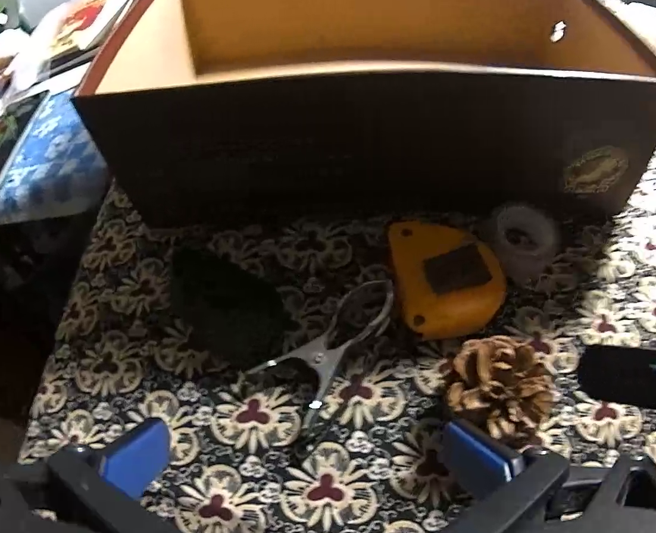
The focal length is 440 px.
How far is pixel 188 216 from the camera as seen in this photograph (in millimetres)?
253

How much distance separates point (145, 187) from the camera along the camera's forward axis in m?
0.226

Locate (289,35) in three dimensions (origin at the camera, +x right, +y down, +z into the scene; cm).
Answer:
(-3.1, -20.1, 34.5)

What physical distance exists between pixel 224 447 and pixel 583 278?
0.217 metres

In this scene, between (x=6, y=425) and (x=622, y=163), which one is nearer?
(x=622, y=163)

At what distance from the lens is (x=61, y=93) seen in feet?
1.345

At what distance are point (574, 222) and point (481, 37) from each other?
19.8 cm

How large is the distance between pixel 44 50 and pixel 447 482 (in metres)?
0.627

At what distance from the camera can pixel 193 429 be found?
0.194 metres

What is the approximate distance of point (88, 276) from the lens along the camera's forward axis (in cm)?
24.9

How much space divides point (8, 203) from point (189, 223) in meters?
0.220

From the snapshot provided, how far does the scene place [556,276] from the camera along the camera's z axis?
0.754ft

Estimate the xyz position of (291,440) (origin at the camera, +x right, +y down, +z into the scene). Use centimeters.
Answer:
(-1.6, 7.9, 19.0)

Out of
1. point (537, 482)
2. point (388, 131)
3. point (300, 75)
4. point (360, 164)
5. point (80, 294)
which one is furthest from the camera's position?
point (80, 294)

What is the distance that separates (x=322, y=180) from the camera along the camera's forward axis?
0.736 feet

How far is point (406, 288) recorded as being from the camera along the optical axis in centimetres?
21.1

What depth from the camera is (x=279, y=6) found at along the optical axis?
32.1 centimetres

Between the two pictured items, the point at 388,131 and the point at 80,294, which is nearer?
the point at 388,131

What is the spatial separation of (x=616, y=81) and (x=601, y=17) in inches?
4.96

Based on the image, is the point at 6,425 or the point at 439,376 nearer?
the point at 439,376

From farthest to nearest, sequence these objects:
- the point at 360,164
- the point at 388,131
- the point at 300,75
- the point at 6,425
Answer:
the point at 6,425 > the point at 360,164 > the point at 388,131 > the point at 300,75

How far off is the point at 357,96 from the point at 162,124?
0.287 feet

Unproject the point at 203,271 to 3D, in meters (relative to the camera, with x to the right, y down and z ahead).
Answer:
(-0.066, 0.002, 0.230)
